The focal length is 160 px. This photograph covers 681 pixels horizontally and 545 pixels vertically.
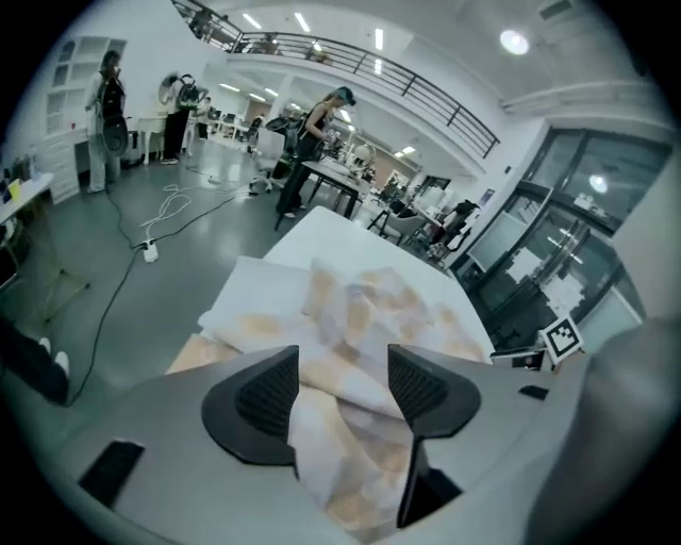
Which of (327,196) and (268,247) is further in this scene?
(327,196)

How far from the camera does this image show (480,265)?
8.829ft

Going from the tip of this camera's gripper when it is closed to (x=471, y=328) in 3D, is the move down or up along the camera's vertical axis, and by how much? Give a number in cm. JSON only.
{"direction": "down", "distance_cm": 13.2}

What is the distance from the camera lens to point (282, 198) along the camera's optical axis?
5.783 ft

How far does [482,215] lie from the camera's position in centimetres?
265.0

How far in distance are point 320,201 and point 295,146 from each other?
138.2cm

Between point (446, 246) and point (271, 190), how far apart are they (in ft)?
11.248

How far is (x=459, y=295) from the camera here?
552 mm

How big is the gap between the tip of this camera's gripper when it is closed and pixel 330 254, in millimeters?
264

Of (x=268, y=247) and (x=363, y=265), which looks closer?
(x=363, y=265)

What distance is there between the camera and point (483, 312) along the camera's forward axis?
88.00 inches

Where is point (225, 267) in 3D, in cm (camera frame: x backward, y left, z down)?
(-105.4, 90.1, -2.2)

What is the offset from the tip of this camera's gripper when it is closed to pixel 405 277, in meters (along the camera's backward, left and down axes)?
(-0.337, -0.171, -0.034)

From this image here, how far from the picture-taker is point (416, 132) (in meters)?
2.993

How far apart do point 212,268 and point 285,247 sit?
1.099 meters

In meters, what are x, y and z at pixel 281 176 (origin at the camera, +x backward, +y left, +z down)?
(-1.737, 0.770, -1.166)

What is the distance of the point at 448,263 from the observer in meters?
3.370

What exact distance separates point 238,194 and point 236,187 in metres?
0.226

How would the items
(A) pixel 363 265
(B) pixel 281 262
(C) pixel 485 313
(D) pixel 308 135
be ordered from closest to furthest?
(B) pixel 281 262, (A) pixel 363 265, (D) pixel 308 135, (C) pixel 485 313

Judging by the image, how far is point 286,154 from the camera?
1.558 m

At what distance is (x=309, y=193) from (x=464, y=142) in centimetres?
375.5

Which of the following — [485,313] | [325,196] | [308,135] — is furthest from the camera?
[325,196]

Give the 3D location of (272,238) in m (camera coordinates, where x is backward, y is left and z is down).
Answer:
(-1.519, 0.714, -0.319)

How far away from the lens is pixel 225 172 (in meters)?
2.059

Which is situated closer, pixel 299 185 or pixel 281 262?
pixel 281 262

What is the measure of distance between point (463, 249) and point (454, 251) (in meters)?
0.393

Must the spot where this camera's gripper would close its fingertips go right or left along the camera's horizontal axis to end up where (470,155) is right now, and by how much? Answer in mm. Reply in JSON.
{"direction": "right", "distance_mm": 2964}
